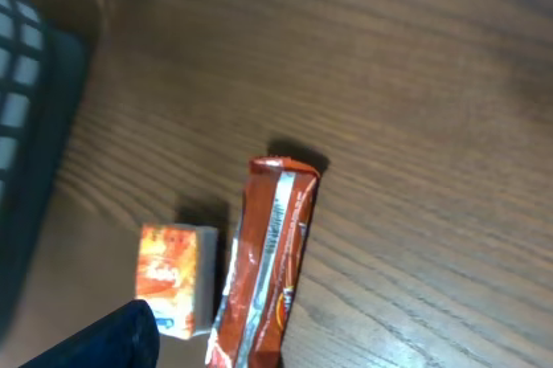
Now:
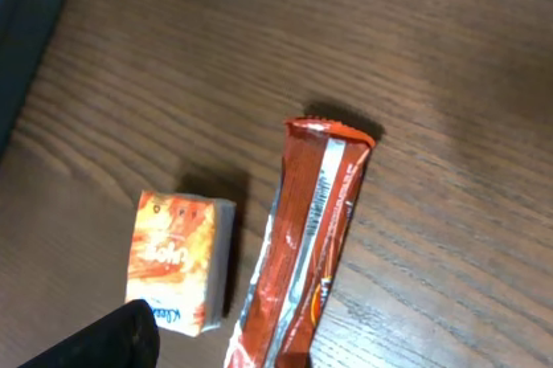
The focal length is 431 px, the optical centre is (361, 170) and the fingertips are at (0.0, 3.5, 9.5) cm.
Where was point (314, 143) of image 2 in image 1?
[269, 177]
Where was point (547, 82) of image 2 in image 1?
[456, 110]
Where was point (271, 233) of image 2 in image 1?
[237, 253]
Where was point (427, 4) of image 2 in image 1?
[357, 52]
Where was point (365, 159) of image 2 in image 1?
[314, 186]
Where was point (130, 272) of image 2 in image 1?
[137, 289]
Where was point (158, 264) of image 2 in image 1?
[156, 282]
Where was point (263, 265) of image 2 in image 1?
[232, 279]
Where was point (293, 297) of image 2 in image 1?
[257, 304]
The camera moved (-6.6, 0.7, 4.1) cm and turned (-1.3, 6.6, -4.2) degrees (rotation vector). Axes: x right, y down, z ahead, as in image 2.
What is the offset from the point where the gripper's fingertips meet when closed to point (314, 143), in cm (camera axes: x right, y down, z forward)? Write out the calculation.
In image 1: (269, 177)
Lens distortion: small
With the camera's turn undone = (269, 177) rotated by (1.3, -6.6, 4.2) degrees = (216, 158)
Parallax in x = 216 - 314 = -98 px
Pixels from centre = 216 - 361 = -145 px
Depth = (focal length × move right - pixels from centre × move ahead) / parallax = (431 × (-6.6) - (-145) × 4.1) / (-98) = (-2844.6 - (-594.5)) / (-98) = -2250.1 / (-98) = 23.0 cm
Right of the camera = (x - centre x) × depth / focal length = (314 - 361) × 23.0 / 431 = -2.5 cm
Down from the camera = (y - centre y) × depth / focal length = (143 - 170) × 23.0 / 431 = -1.4 cm
Offset = (right, down, depth) - fingertips = (-2.5, -1.4, 23.0) - (0.0, 3.5, 9.5) = (-2.5, -4.9, 13.5) cm
Would closing now pinch that exact spot? no
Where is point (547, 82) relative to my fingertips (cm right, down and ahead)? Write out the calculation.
In image 1: (456, 110)
Lens distortion: small
With the camera's turn undone = (456, 110) rotated by (1.3, -6.6, 4.2) degrees = (410, 106)
Parallax in x = 410 - 547 = -137 px
Pixels from centre = 410 - 361 = 49 px
Depth = (focal length × move right - pixels from centre × move ahead) / parallax = (431 × (-6.6) - 49 × 4.1) / (-137) = (-2844.6 - 200.9) / (-137) = -3045.5 / (-137) = 22.2 cm
Right of the camera = (x - centre x) × depth / focal length = (547 - 361) × 22.2 / 431 = 9.6 cm
Down from the camera = (y - centre y) × depth / focal length = (82 - 170) × 22.2 / 431 = -4.5 cm
Offset = (right, down, depth) - fingertips = (9.6, -4.5, 22.2) - (0.0, 3.5, 9.5) = (9.6, -8.0, 12.7) cm
Would closing now pinch that exact spot? no
